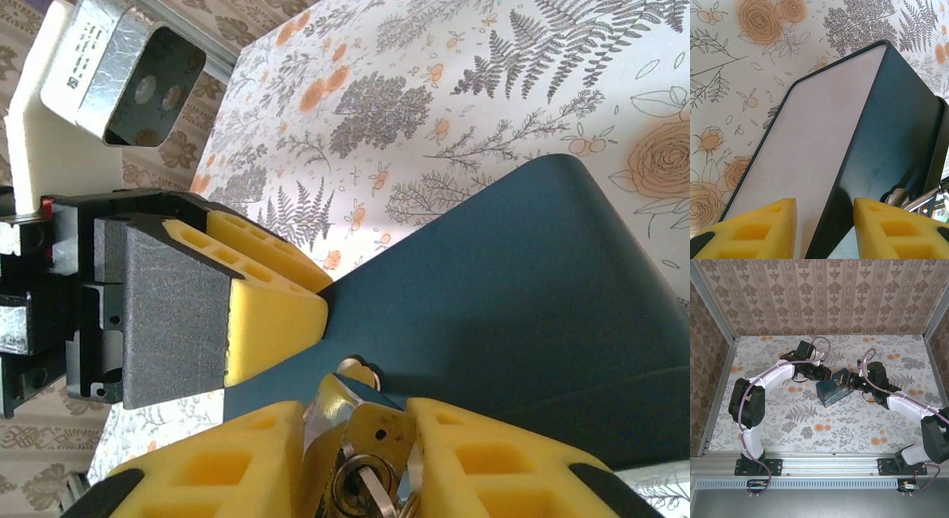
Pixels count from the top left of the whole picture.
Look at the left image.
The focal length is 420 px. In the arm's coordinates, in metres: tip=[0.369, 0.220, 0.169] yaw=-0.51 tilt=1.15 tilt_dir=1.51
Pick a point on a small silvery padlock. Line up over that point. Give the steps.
Small silvery padlock: pixel (372, 431)
Going straight down, the gripper lands at: (353, 419)
Gap right in the picture ≈ 0.011 m
Gap up in the picture ≈ -0.004 m
Picture right, in the arm's axes = (cos(yaw), sin(yaw)) = (cos(-0.51), sin(-0.51)) = (0.873, -0.488)
Picture up, in the arm's axes = (-sin(yaw), cos(yaw)) = (0.488, 0.873)
Move = gap right · picture right + gap up · picture up = 0.011 · (0.873, -0.488) + (-0.004) · (0.488, 0.873) = (0.008, -0.009) m
New position = tip + move = (0.369, 0.220) + (0.008, -0.009) = (0.377, 0.211) m
Length of the move = √(0.008² + (-0.009)²) = 0.012 m
Lined up before the move (within 0.02 m)? 0.012 < 0.02, so yes
